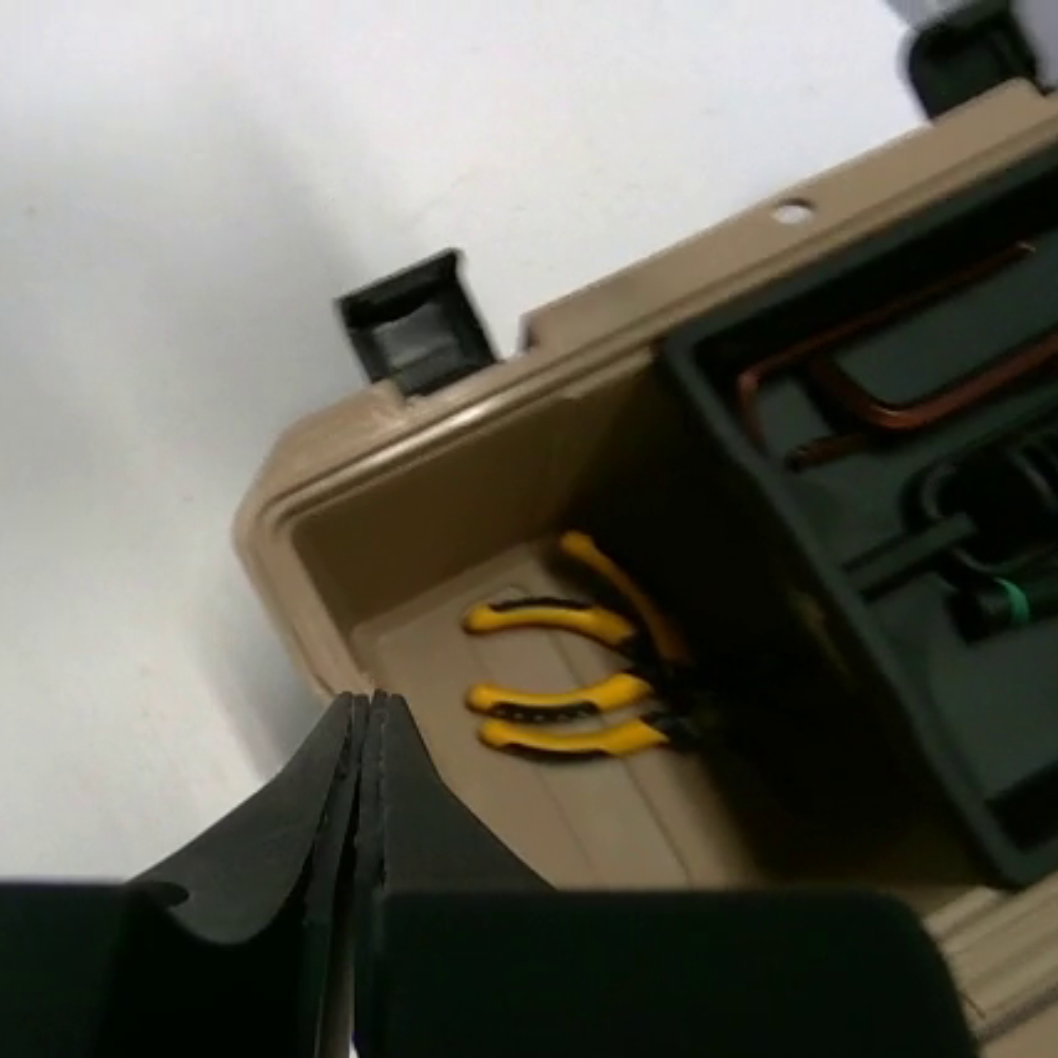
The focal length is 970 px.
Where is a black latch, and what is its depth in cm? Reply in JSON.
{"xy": [415, 328], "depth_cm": 36.9}
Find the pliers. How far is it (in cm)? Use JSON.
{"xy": [662, 670], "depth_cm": 44.9}
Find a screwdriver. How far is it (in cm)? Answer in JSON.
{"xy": [1002, 605], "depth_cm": 33.2}
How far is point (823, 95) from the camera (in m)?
0.547
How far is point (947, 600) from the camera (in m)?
0.346
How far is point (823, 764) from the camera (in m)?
0.444
